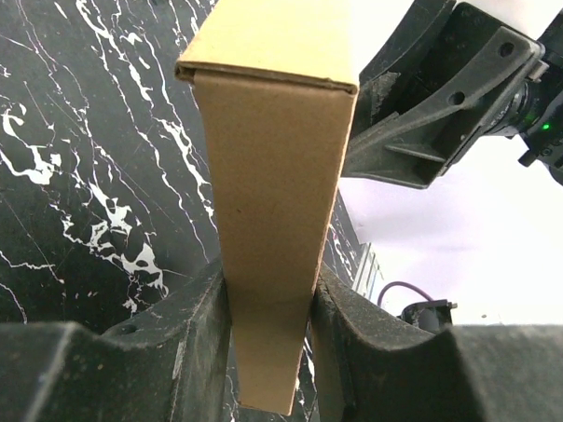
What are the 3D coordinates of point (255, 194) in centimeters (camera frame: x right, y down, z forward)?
(-0.6, -0.4, 8.7)

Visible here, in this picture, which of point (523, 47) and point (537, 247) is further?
point (537, 247)

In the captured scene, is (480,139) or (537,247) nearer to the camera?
(480,139)

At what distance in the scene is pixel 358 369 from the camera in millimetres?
62

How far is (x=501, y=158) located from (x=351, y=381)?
2.265 feet

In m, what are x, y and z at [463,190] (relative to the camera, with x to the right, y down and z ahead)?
(0.337, -0.038, 0.679)

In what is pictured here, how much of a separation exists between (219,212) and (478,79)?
177 millimetres

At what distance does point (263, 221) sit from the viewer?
0.308ft

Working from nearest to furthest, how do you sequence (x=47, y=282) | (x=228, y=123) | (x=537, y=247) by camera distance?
(x=228, y=123), (x=47, y=282), (x=537, y=247)

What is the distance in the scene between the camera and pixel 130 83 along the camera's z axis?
10.87 inches

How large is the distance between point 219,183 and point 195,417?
54 millimetres

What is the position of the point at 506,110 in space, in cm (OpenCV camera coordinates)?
(15.4, -6.9, 25.2)

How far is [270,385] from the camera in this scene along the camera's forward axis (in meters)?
0.177

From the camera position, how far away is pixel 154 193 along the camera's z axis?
26.8 centimetres

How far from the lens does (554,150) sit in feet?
0.898

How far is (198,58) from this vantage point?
67mm

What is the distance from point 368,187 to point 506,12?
50.9cm

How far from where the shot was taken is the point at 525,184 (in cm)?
64.1

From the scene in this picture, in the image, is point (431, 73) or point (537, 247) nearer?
point (431, 73)

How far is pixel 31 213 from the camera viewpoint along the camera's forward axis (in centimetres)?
18.5

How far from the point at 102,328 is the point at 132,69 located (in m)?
0.195

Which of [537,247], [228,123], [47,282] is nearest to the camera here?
[228,123]

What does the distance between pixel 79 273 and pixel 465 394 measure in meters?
0.211
